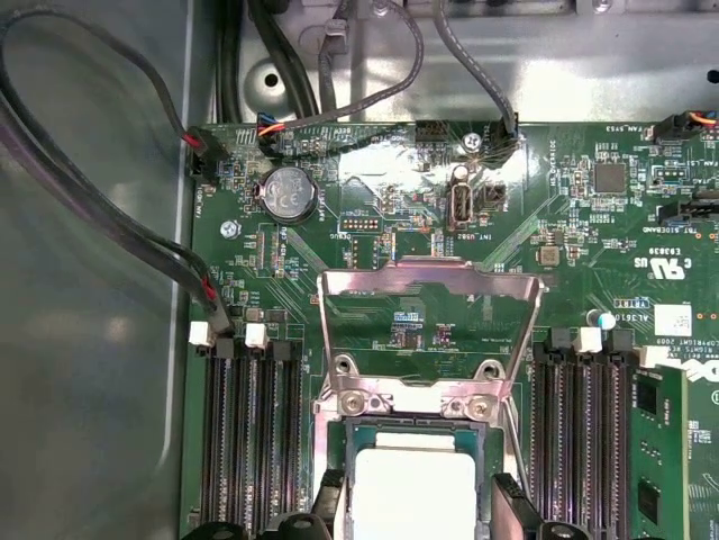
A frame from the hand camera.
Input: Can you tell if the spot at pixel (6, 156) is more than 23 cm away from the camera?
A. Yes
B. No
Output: B.
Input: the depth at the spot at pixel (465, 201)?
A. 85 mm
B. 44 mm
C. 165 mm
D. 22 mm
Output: C.
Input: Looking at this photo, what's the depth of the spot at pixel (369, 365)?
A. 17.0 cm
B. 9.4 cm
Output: A.
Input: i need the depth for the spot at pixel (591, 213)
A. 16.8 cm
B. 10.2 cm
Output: A.
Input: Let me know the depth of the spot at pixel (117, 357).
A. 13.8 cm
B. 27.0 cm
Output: A.
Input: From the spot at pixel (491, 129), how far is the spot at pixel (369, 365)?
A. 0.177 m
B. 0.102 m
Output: B.
